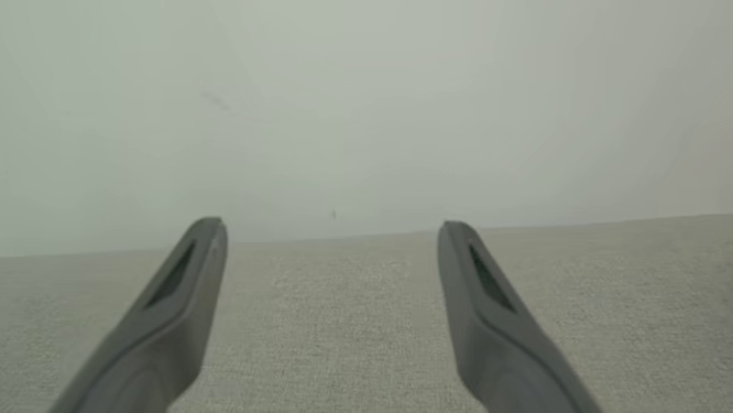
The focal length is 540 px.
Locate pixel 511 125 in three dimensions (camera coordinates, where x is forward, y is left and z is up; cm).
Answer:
(65.5, -17.2, 9.8)

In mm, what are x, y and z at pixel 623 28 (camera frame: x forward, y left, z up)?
(601, -280, 195)

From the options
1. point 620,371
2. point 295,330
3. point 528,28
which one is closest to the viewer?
point 620,371

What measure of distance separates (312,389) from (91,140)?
0.585 metres

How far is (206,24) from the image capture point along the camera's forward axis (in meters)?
0.651

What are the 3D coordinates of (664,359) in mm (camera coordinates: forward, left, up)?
(277, -149, -77)

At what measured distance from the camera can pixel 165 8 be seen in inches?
25.59

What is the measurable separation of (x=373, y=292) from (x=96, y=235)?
569 mm

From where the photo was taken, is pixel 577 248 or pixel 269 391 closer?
pixel 269 391

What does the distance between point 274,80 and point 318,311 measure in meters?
0.394

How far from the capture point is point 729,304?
31.9 cm

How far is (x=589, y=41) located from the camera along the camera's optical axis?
610 millimetres

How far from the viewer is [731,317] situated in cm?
30.8

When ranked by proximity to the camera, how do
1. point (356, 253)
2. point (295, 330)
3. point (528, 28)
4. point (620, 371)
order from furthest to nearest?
1. point (528, 28)
2. point (356, 253)
3. point (295, 330)
4. point (620, 371)

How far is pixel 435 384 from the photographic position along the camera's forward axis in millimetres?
280

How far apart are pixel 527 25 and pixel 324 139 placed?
27.2cm

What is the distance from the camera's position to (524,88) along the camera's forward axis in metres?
0.637

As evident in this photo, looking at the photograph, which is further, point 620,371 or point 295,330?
point 295,330

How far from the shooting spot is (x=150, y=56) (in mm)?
673

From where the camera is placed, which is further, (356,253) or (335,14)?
(335,14)

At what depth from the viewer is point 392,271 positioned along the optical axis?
15.46 inches

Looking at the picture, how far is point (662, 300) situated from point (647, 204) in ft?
1.294

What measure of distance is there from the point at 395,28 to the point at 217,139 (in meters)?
0.268
